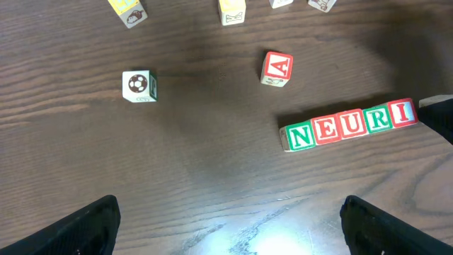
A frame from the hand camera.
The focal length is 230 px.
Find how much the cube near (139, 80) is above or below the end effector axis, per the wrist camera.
0.8 cm up
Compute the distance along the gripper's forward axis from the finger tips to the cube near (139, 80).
18.2 cm
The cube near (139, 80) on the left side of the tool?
Yes
